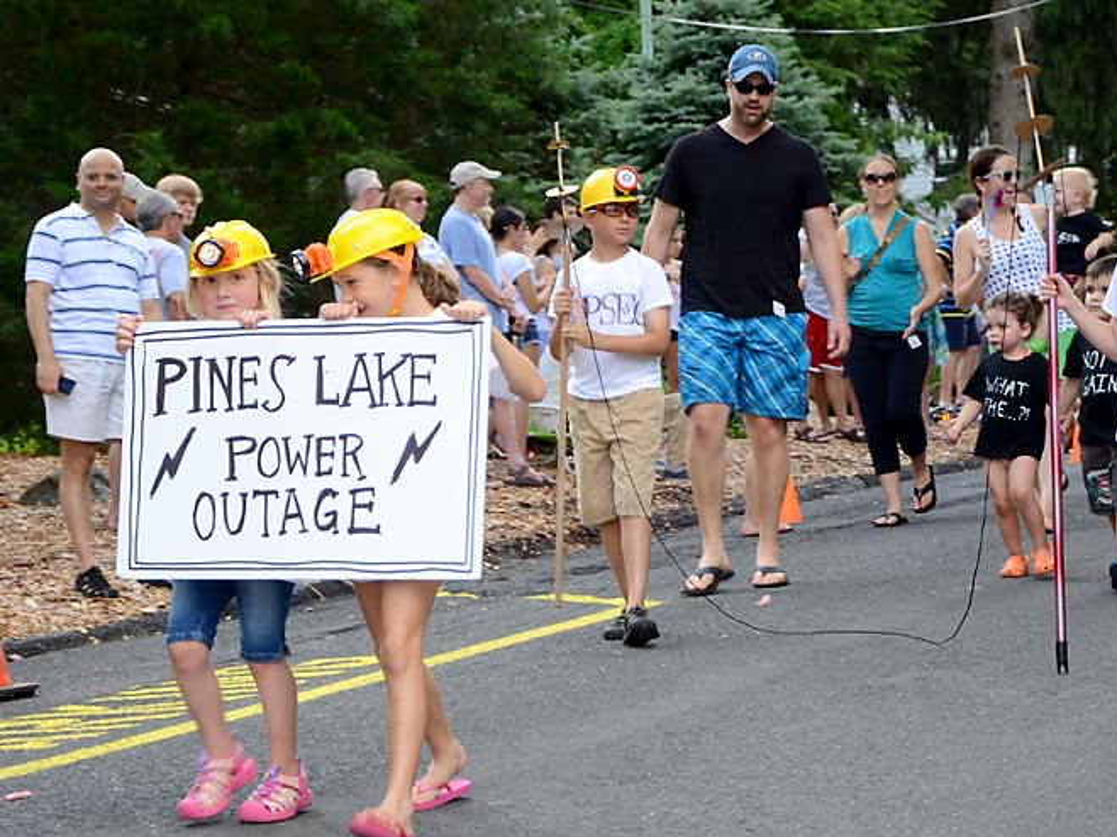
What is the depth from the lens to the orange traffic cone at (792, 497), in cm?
1309.4
